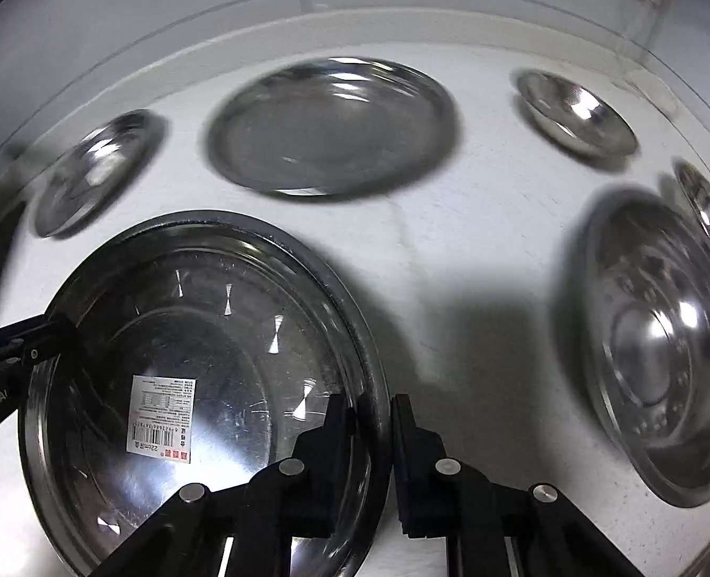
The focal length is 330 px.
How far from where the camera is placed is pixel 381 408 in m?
0.110

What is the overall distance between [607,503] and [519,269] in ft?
0.540

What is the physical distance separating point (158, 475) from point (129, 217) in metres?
0.214

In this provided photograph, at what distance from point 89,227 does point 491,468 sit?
37.2 cm

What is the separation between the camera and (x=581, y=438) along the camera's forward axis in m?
0.138

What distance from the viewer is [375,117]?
26.5 centimetres

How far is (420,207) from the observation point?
21.9 cm

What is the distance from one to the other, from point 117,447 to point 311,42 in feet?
1.532

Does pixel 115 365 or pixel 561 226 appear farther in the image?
pixel 561 226

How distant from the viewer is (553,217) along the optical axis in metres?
0.217

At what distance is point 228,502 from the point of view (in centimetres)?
6.3

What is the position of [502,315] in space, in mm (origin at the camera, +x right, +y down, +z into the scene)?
(86, 15, 176)

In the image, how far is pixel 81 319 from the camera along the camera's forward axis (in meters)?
0.144

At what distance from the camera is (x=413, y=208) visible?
21.8 cm

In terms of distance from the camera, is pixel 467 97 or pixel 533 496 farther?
pixel 467 97

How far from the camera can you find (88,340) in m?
0.145

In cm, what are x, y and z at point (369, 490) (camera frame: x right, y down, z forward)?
(0.5, 6.9, 9.6)

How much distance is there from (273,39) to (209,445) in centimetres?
44.2

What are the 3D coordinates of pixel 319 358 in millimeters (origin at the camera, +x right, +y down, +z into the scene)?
(-15, 31, 140)

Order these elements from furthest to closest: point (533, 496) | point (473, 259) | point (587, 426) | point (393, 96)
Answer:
point (393, 96), point (473, 259), point (587, 426), point (533, 496)

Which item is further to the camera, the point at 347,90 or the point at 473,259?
the point at 347,90

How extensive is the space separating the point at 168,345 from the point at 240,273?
6.0 centimetres

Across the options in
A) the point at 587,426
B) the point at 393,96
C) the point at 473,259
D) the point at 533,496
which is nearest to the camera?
the point at 533,496
